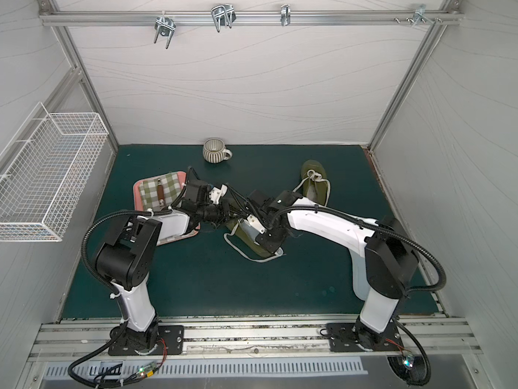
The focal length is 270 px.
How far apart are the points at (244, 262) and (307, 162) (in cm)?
49.7
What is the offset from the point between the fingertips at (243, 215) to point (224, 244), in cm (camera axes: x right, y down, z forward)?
-6.4, 10.4, 2.7
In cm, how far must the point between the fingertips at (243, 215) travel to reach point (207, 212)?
14.1
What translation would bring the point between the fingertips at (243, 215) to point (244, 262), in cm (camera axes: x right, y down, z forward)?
0.2, 15.7, -0.7
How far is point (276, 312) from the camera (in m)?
0.803
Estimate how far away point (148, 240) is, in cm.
50.6
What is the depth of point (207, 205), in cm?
84.1
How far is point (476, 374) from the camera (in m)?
0.707
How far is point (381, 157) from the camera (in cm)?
123.9
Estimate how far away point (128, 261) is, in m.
0.491
